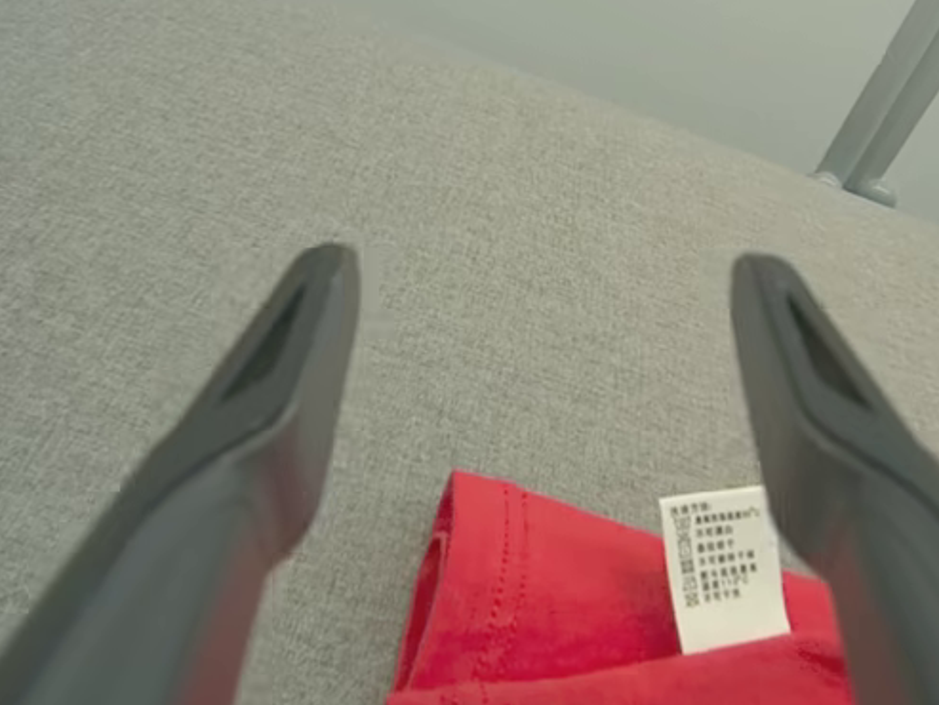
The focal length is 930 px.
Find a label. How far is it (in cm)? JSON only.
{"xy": [720, 568], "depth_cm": 19.5}
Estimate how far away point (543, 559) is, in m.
0.200
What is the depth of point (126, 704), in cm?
6.0
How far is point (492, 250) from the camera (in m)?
0.314
